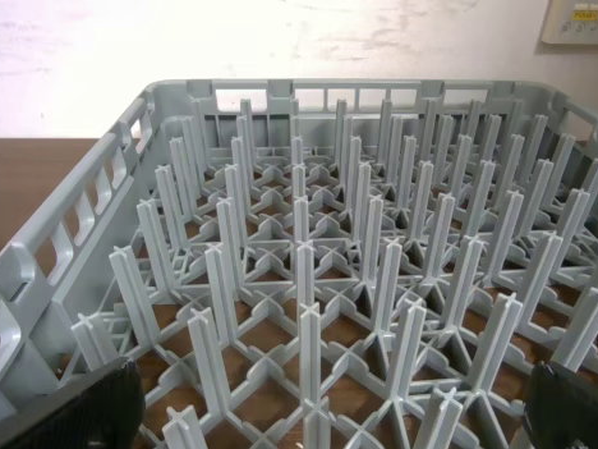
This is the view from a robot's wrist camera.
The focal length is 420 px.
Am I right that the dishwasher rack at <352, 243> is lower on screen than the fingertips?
no
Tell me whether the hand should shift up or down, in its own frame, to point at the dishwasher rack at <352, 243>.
down
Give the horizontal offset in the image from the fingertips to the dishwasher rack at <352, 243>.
right by 1.4 centimetres
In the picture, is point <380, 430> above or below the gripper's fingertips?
below
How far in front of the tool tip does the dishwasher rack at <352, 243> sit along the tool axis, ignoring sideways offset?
26.4 centimetres
